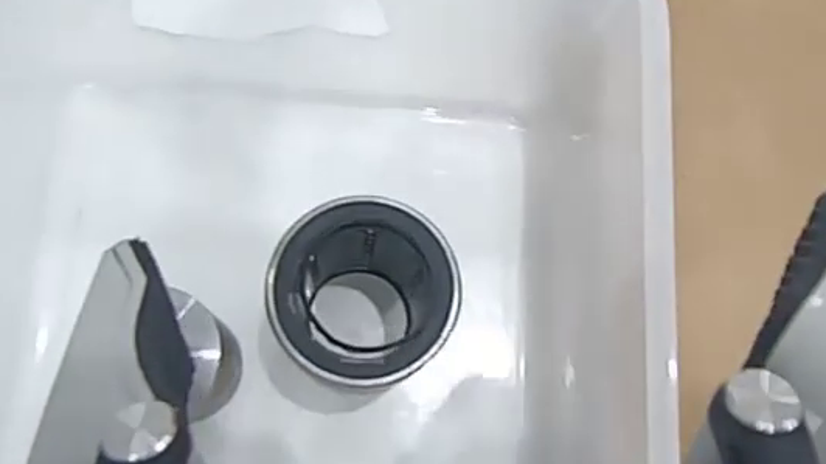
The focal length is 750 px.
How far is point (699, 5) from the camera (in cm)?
32.1
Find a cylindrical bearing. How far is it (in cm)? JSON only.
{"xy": [379, 255], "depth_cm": 22.0}
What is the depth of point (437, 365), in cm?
26.8
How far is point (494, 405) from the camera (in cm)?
26.8
